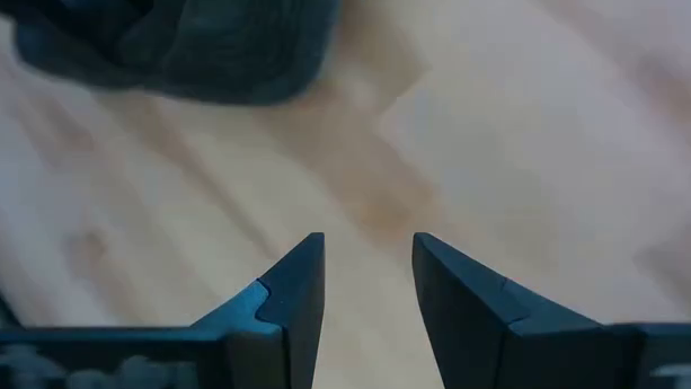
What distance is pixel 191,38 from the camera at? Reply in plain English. The depth is 21.1 cm.
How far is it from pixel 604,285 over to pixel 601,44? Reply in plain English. It comes to 11.1 cm.
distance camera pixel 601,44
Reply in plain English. Its depth is about 16.6 cm.
